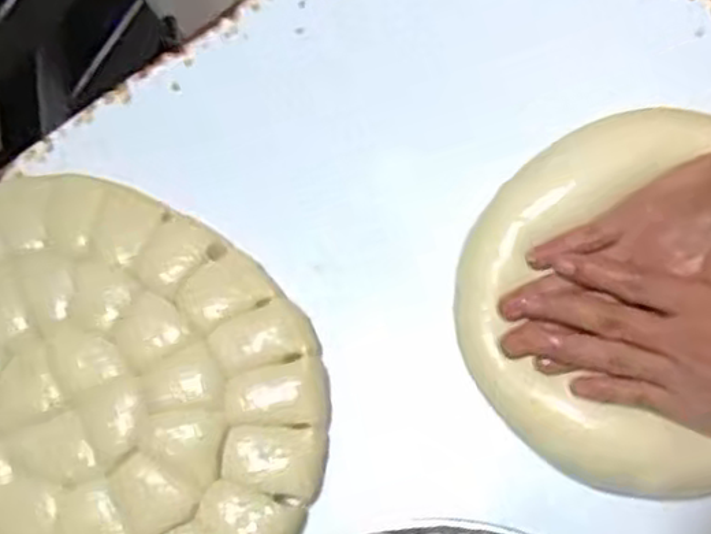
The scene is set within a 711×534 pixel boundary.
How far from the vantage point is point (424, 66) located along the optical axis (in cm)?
67.3

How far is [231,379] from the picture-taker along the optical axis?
587 mm

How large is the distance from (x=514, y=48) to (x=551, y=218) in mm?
171

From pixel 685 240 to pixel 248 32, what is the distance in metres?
0.358

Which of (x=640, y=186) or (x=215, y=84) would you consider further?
(x=215, y=84)

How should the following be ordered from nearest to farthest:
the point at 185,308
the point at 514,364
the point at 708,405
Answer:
the point at 708,405 → the point at 514,364 → the point at 185,308

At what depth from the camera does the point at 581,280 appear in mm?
521

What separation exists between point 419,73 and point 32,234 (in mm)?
294

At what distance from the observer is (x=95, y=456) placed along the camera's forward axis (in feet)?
1.923

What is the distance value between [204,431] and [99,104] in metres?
0.261

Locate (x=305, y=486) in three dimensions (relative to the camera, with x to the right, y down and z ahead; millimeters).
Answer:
(-29, 134, 564)

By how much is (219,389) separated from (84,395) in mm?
87

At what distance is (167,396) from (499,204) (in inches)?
9.55

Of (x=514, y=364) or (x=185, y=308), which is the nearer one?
(x=514, y=364)

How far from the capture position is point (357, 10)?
673 mm

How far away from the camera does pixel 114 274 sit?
2.034 feet

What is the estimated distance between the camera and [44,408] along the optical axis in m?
0.602

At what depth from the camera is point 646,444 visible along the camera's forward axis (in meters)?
0.518

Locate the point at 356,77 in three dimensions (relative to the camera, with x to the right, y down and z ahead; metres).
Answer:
(0.002, -0.142, 0.676)

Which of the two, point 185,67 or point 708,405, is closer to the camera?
point 708,405

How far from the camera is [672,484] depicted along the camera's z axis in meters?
0.522

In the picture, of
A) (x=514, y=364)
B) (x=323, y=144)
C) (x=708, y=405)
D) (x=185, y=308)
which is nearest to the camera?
(x=708, y=405)

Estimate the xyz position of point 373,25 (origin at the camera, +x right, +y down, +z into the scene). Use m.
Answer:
(0.015, -0.181, 0.672)
